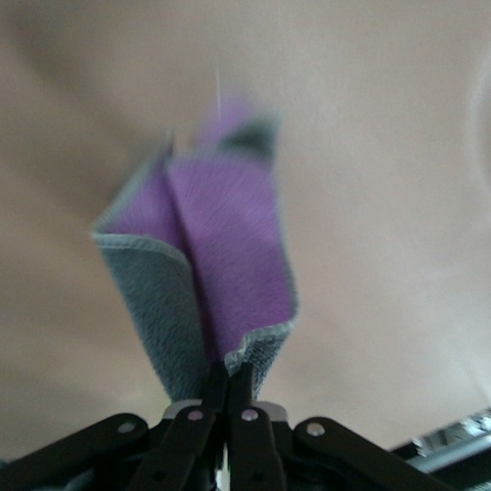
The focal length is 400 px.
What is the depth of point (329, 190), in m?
0.529
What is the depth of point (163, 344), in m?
0.180
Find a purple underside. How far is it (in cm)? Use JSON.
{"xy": [209, 205], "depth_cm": 21.4}
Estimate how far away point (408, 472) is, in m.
0.094
